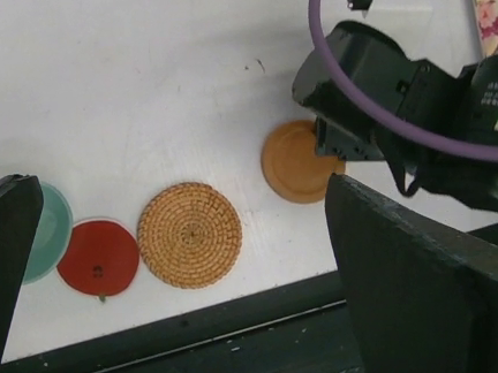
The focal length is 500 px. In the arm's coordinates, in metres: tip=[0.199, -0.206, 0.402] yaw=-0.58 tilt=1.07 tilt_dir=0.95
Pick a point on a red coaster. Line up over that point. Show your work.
Red coaster: pixel (100, 260)
Spot straight below the gripper: (160, 211)
Gap right in the image ≈ -0.061 m
Gap up in the image ≈ -0.051 m
Image right, in the arm's axes = (cos(yaw), sin(yaw)) = (cos(-0.58), sin(-0.58)) = (0.836, -0.548)
Image up, in the arm's axes = (-sin(yaw), cos(yaw)) = (0.548, 0.836)
Move = gap right × image right + gap up × image up = -0.061 × (0.836, -0.548) + (-0.051) × (0.548, 0.836) = (-0.079, -0.009) m
New position = tip + move = (0.199, -0.206) + (-0.079, -0.009) = (0.120, -0.215) m
Length of the move = √((-0.079)² + (-0.009)²) = 0.080 m
Lined up before moving (within 0.02 m)? 0.080 ≥ 0.02, so no
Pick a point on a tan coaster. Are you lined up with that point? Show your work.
Tan coaster: pixel (189, 228)
Spot straight below the gripper: (160, 211)
Gap right in the image ≈ 0.030 m
Gap up in the image ≈ -0.018 m
Image right, in the arm's axes = (cos(yaw), sin(yaw)) = (cos(-0.58), sin(-0.58)) = (0.836, -0.548)
Image up, in the arm's axes = (-sin(yaw), cos(yaw)) = (0.548, 0.836)
Move = gap right × image right + gap up × image up = 0.030 × (0.836, -0.548) + (-0.018) × (0.548, 0.836) = (0.015, -0.031) m
New position = tip + move = (0.199, -0.206) + (0.015, -0.031) = (0.214, -0.237) m
Length of the move = √(0.015² + (-0.031)²) = 0.034 m
Lined up (within 0.02 m)? 0.034 ≥ 0.02, so no
